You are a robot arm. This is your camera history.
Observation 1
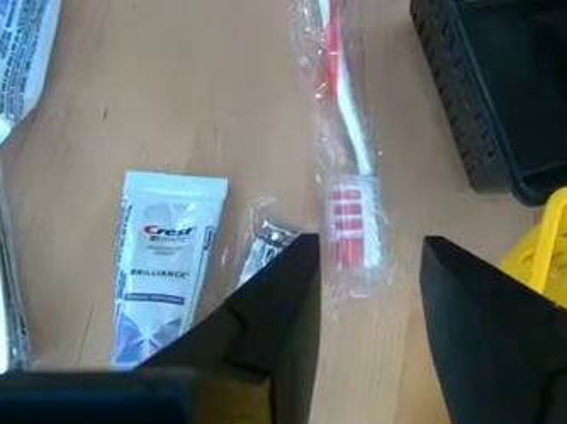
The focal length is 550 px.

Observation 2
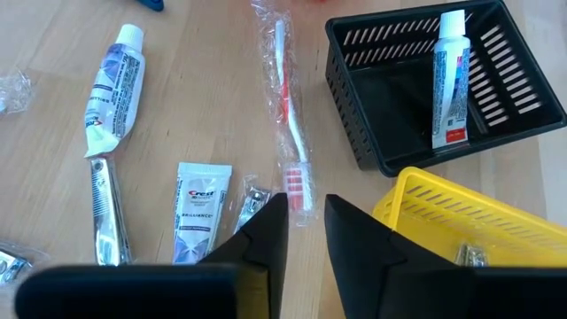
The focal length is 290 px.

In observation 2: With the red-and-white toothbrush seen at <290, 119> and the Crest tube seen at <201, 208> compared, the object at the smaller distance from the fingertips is the Crest tube.
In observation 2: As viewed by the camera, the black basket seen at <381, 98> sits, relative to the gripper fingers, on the right.
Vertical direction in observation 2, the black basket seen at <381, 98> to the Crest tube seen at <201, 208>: down.
